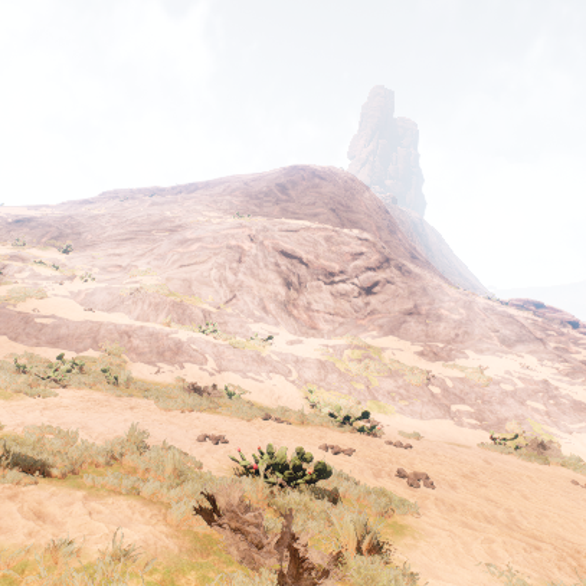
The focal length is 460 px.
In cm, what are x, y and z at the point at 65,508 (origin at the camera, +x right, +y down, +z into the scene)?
(-188, 176, 379)

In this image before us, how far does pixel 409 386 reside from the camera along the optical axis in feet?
58.0

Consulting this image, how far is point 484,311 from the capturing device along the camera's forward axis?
85.2 feet

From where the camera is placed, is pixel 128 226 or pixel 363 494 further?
pixel 128 226

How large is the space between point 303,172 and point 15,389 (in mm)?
40655

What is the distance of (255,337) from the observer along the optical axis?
778 inches

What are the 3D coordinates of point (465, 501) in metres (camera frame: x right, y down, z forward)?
(2.57, 3.12, 7.41)

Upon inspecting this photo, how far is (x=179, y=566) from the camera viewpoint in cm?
322

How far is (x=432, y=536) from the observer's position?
5.55 m

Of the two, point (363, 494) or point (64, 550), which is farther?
point (363, 494)

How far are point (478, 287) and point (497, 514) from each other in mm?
75632

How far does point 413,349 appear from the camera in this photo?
21836mm

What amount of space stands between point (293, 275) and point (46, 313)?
13239 millimetres

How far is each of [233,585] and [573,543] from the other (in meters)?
5.28

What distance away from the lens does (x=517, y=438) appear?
15784mm

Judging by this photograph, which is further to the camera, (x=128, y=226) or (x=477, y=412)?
(x=128, y=226)

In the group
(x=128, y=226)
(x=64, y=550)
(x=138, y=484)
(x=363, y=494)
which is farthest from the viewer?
(x=128, y=226)

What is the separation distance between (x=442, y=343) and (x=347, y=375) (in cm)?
749

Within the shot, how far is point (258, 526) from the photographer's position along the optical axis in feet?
11.9

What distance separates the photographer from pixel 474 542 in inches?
219

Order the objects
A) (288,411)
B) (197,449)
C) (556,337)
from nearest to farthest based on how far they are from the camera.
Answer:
(197,449), (288,411), (556,337)

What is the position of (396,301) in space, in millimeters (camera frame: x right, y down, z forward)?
(5700, 397, 26318)

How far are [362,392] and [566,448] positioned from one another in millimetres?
6406
